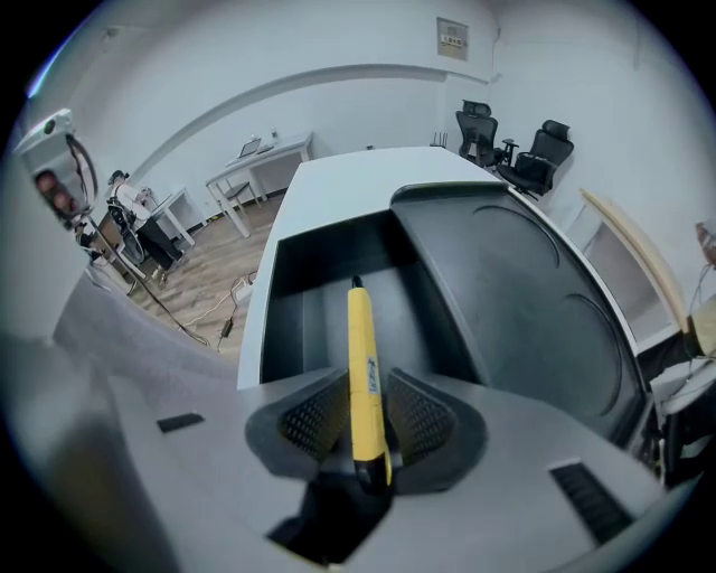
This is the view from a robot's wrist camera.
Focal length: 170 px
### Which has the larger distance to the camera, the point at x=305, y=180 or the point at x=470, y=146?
the point at x=470, y=146

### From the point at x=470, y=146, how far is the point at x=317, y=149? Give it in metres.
about 1.93 m

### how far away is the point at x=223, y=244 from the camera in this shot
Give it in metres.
about 1.68 m

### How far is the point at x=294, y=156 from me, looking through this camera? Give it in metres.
about 1.84 m

